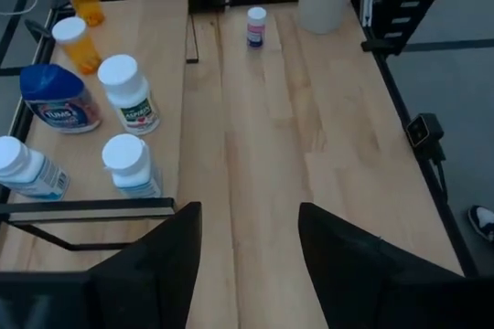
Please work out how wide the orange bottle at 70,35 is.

Roughly 0.037 m.

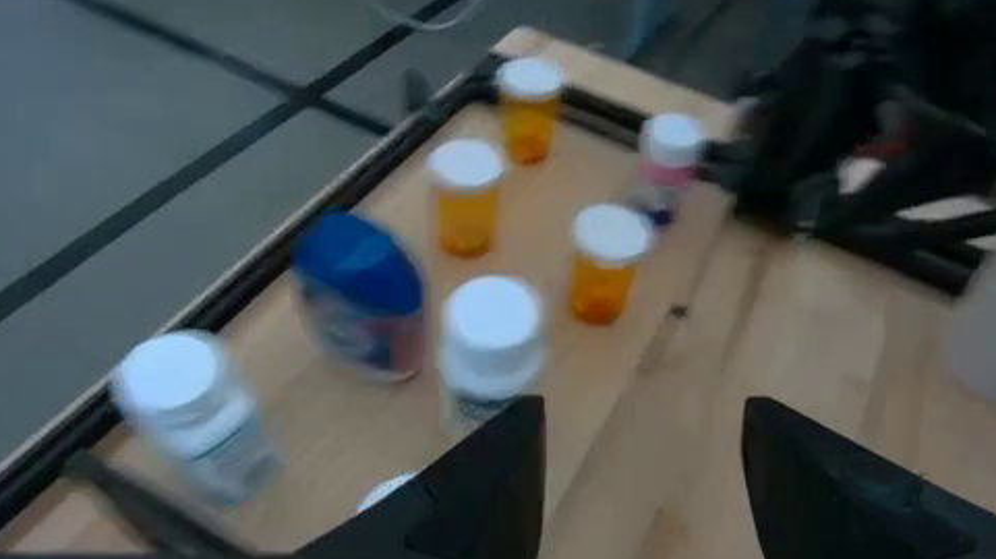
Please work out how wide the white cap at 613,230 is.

Roughly 0.045 m.

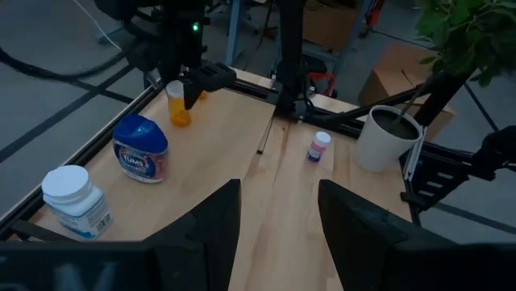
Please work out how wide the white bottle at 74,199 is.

Roughly 0.049 m.

